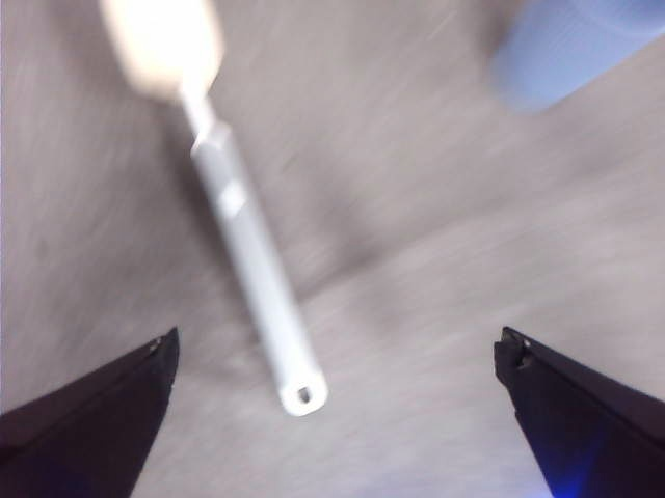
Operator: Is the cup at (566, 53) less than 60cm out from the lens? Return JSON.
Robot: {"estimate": true}
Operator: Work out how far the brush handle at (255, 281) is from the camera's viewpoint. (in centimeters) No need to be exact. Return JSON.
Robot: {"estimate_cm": 27}
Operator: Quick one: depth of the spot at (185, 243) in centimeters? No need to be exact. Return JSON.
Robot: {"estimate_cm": 27}
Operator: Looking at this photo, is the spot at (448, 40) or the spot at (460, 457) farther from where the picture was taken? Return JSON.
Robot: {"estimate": "spot at (448, 40)"}
